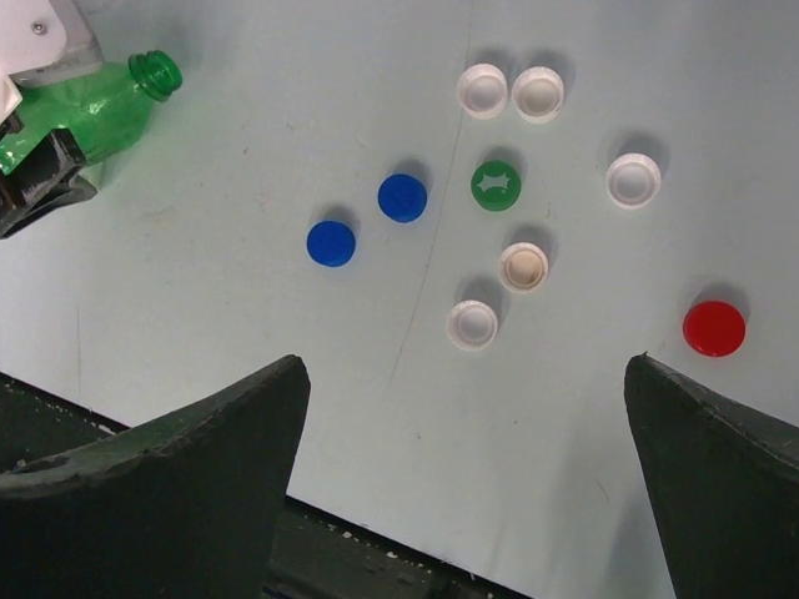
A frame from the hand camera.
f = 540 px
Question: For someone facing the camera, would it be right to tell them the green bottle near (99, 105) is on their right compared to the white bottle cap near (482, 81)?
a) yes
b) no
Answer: a)

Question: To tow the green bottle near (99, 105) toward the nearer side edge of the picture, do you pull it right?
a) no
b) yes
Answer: a)

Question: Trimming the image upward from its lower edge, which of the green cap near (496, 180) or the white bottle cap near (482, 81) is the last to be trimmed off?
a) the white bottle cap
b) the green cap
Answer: a)

